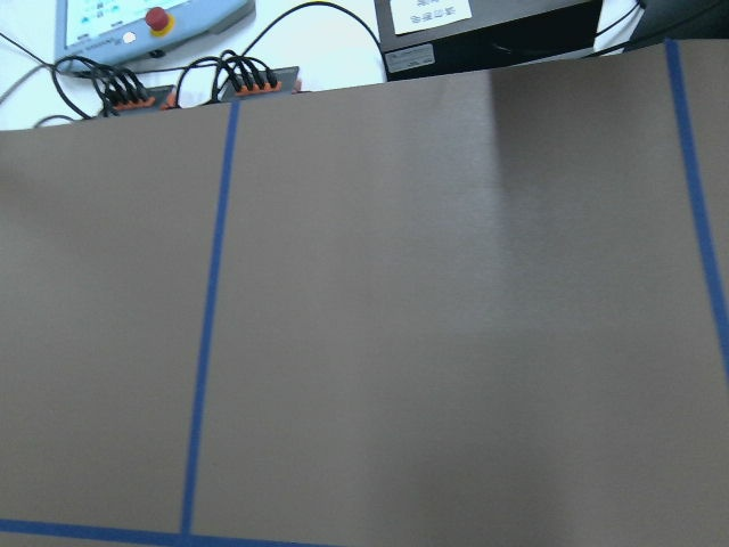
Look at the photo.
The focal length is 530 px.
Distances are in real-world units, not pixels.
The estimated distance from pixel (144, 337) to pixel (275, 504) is 0.182 m.
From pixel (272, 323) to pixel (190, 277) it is 0.091 m.
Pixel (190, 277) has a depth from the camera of 0.466 m.
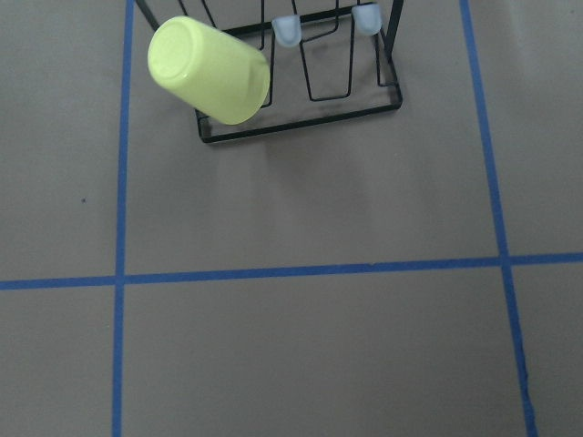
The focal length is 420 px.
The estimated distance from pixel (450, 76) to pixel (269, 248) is 0.279 m.
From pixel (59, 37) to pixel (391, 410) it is 0.573 m.
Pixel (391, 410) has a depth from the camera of 0.413 m.
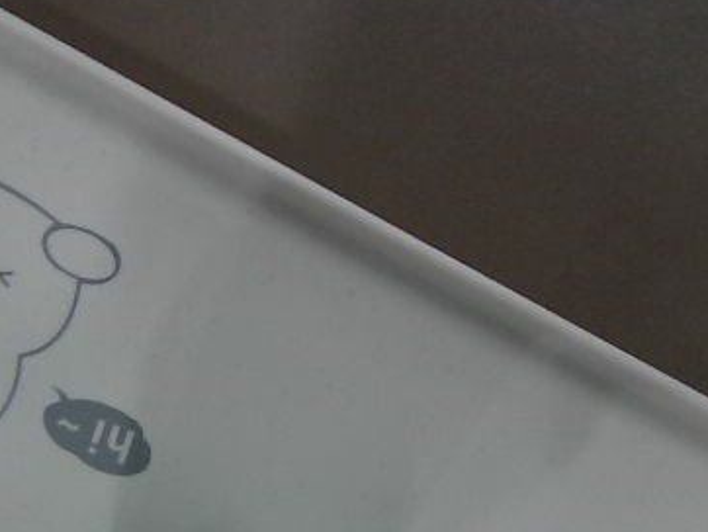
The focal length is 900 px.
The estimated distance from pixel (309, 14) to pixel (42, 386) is 0.109 m.
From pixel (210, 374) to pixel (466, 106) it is 0.087 m.
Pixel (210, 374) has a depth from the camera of 0.216 m.
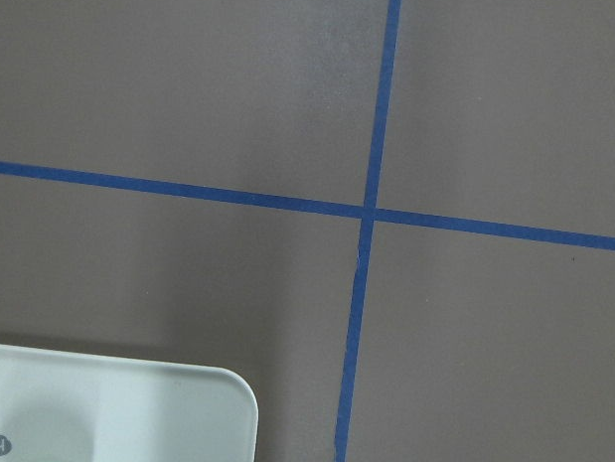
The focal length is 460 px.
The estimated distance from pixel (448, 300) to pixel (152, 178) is 0.257 m.
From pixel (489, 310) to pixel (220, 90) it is 0.280 m.
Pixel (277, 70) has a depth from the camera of 0.377 m.
